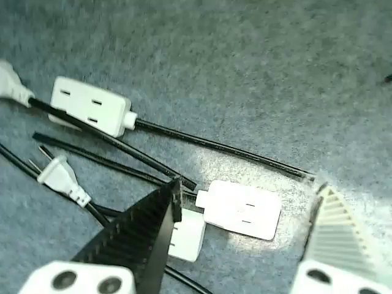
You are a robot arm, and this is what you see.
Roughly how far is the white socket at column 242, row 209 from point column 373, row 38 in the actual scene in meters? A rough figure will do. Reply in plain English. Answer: That's roughly 0.15 meters.
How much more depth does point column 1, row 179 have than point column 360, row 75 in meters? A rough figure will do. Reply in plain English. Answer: It's 0.04 meters deeper.
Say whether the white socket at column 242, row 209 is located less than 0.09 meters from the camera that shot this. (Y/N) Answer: N
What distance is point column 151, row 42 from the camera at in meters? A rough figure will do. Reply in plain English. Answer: 0.20 meters, roughly.
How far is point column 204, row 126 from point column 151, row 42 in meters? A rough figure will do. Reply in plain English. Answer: roughly 0.07 meters
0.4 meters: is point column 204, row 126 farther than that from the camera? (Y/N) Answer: N
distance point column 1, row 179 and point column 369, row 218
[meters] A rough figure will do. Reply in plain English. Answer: Around 0.29 meters, point to point.
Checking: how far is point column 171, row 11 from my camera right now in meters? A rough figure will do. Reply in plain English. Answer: 0.19 meters from the camera.
